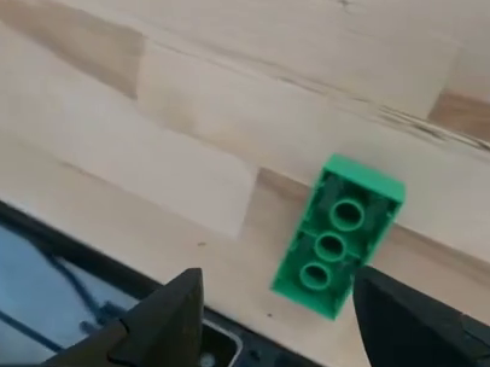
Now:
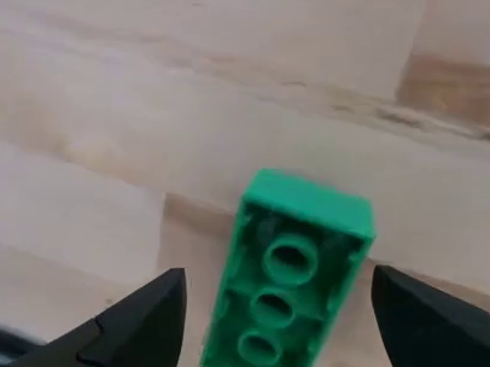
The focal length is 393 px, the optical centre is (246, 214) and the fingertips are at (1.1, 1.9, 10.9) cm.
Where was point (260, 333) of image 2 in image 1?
[318, 264]
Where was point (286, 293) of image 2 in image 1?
[340, 237]
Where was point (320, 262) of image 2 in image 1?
[365, 217]
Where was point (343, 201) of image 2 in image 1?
[386, 179]
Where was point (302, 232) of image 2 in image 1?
[356, 196]
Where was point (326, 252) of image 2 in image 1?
[370, 211]
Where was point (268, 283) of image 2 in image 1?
[329, 229]
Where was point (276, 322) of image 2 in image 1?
[331, 257]
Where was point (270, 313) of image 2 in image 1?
[328, 250]
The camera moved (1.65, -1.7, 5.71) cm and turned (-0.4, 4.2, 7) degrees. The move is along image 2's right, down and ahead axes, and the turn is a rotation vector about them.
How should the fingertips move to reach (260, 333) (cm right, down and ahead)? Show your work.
Same point in image 1: (318, 264)
Lens distortion: small
Corrected for the turn = (318, 264) rotated by (0.4, -4.2, -7) degrees = (294, 253)
Shift in y = 253 - 333 = -80 px
Pixels from centre = 253 - 214 = 39 px
Depth = (focal length * move down - pixels from centre * move ahead) / shift = (393 * (-1.7) - 39 * 5.71) / (-80) = (-668.1 - 222.69) / (-80) = -890.79 / (-80) = 11.1 cm
Right of the camera = (x - centre x) * depth / focal length = (260 - 246) * 11.1 / 393 = 0.4 cm
Down from the camera = (y - centre y) * depth / focal length = (333 - 214) * 11.1 / 393 = 3.4 cm
Offset = (right, down, depth) - fingertips = (0.4, 3.4, 11.1) - (1.1, 1.9, 10.9) = (-0.7, 1.5, 0.2) cm
Between the fingers? maybe
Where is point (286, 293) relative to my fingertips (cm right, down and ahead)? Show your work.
Same point in image 1: (340, 237)
Lens distortion: small
Corrected for the turn = (340, 237) rotated by (0.4, -4.2, -7) degrees = (312, 224)
Shift in y = 224 - 293 = -69 px
Pixels from centre = 224 - 214 = 10 px
Depth = (focal length * move down - pixels from centre * move ahead) / shift = (393 * (-1.7) - 10 * 5.71) / (-69) = (-668.1 - 57.1) / (-69) = -725.2 / (-69) = 10.5 cm
Right of the camera = (x - centre x) * depth / focal length = (286 - 246) * 10.5 / 393 = 1.1 cm
Down from the camera = (y - centre y) * depth / focal length = (293 - 214) * 10.5 / 393 = 2.1 cm
Offset = (right, down, depth) - fingertips = (1.1, 2.1, 10.5) - (1.1, 1.9, 10.9) = (0.0, 0.2, -0.4) cm
Between the fingers? yes
